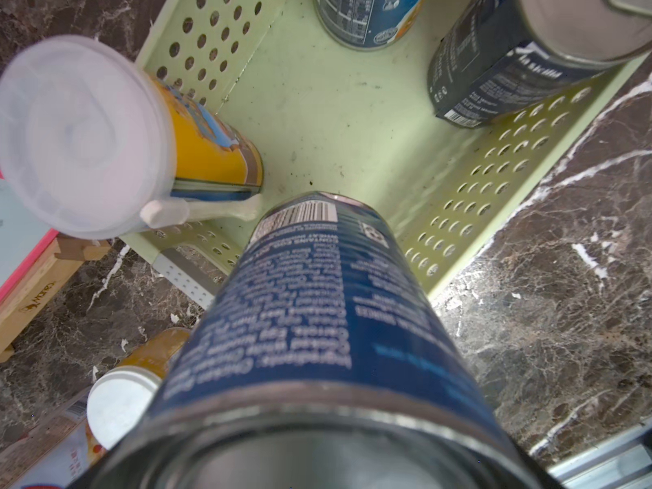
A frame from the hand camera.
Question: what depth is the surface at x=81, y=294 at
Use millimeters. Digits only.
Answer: 261

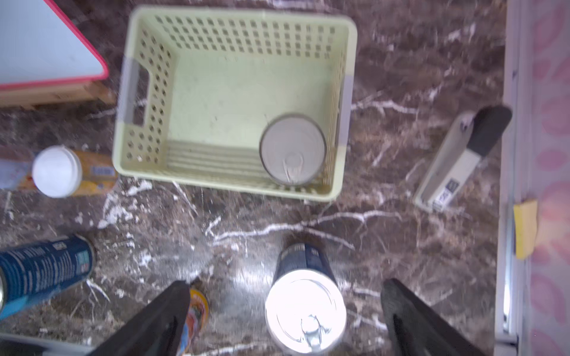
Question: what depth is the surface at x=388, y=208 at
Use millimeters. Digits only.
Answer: 315

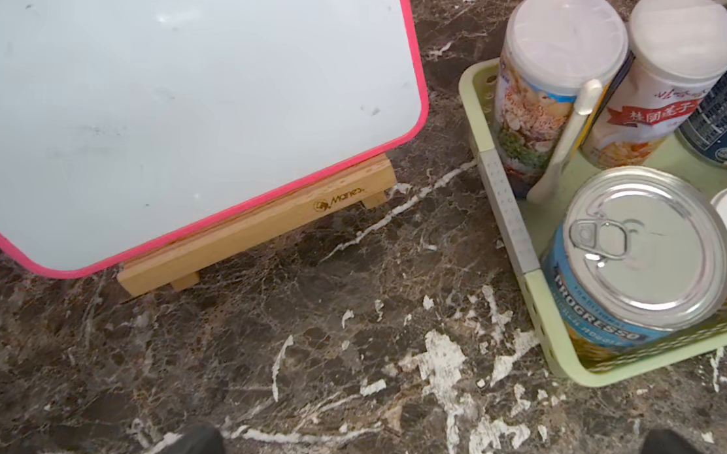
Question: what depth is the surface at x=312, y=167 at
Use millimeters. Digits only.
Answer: 319

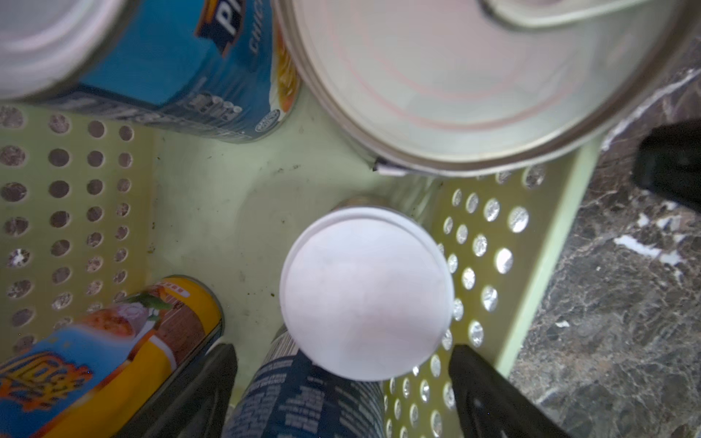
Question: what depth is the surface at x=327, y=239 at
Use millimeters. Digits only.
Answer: 81

